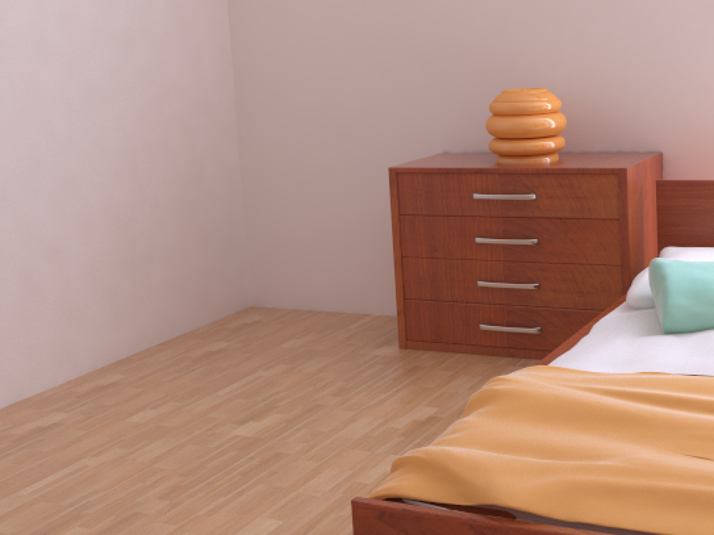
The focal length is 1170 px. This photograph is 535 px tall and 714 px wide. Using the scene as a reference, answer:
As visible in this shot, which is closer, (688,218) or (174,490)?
(174,490)

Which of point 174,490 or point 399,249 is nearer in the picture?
point 174,490

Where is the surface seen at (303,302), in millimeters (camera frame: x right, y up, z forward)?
(-211, -138, 4634)

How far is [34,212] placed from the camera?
370 cm

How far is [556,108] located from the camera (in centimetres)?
371

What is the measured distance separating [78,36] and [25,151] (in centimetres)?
45

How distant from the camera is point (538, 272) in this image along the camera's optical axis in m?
3.68

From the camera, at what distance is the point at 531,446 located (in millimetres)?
2073

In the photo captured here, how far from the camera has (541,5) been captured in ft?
12.8

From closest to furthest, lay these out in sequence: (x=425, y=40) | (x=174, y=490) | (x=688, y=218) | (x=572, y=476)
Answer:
1. (x=572, y=476)
2. (x=174, y=490)
3. (x=688, y=218)
4. (x=425, y=40)

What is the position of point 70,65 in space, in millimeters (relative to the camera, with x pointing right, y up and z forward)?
(-931, 659, 3799)

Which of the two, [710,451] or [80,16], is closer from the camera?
[710,451]

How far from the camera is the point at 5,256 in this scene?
361cm

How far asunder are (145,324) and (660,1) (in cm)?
209

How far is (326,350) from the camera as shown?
4.03 m

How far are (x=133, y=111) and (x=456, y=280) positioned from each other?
128cm

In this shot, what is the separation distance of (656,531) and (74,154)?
261 centimetres

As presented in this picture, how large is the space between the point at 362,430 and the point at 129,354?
1.24 m

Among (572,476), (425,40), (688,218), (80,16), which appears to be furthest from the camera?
(425,40)

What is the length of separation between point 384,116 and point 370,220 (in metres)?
0.40

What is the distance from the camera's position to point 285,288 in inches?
183

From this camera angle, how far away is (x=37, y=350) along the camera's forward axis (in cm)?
375

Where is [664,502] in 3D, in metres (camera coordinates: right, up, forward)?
(0.48, -0.36, 1.81)
